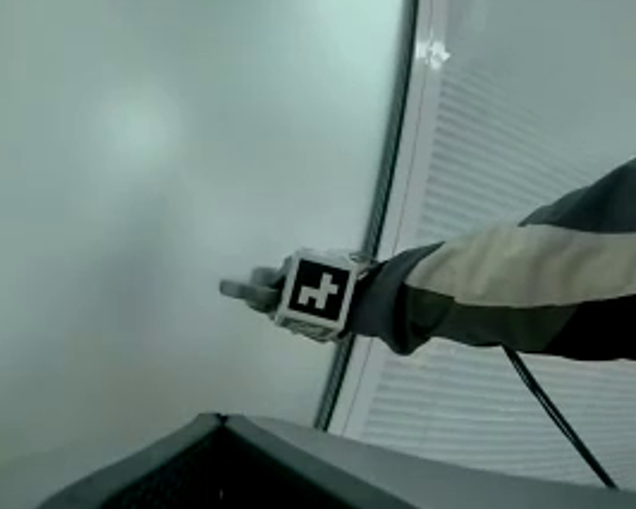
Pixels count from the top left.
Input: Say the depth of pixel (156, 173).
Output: 48.1 centimeters
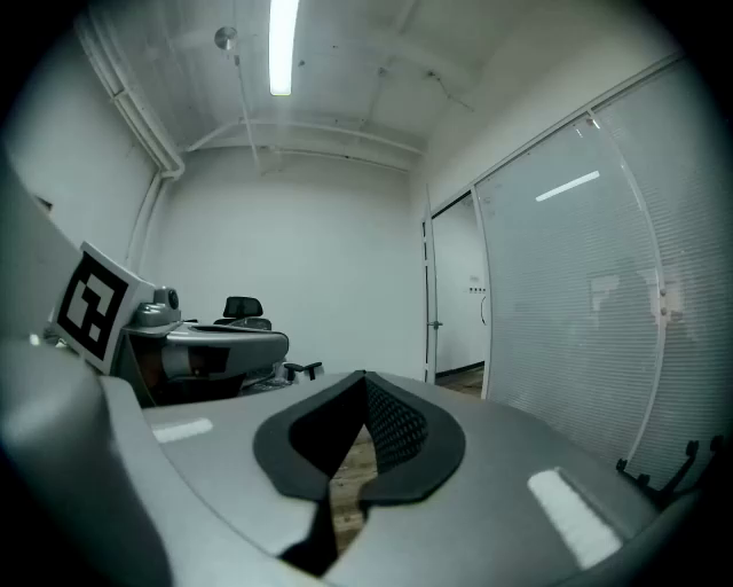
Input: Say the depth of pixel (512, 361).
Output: 97.5 centimeters
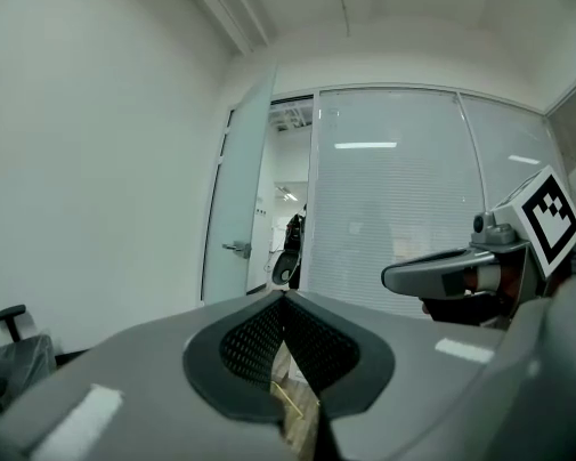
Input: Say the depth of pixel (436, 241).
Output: 84.6 centimeters
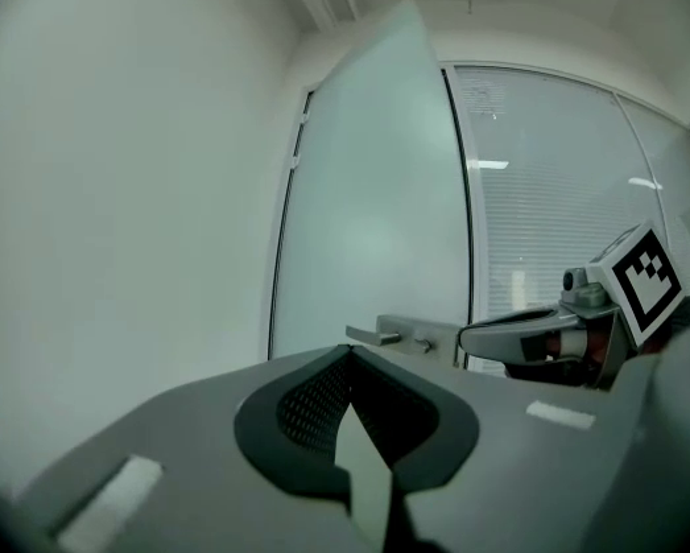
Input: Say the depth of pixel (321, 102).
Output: 91.9 centimeters
